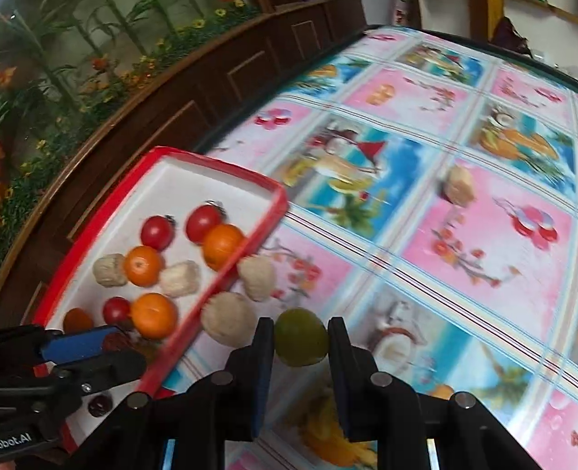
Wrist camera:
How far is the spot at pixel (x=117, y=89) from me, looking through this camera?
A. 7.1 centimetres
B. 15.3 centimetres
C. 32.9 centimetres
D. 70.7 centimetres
D. 70.7 centimetres
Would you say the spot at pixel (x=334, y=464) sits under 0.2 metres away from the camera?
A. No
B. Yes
B. Yes
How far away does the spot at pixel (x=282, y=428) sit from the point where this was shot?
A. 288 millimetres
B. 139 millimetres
B. 139 millimetres
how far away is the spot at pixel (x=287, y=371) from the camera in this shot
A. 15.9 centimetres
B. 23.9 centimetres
A. 15.9 centimetres
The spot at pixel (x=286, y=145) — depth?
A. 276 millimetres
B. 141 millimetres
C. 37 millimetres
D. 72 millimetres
A. 276 millimetres
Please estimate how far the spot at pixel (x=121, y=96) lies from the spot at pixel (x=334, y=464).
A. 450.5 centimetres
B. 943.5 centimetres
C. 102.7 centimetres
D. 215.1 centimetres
C. 102.7 centimetres
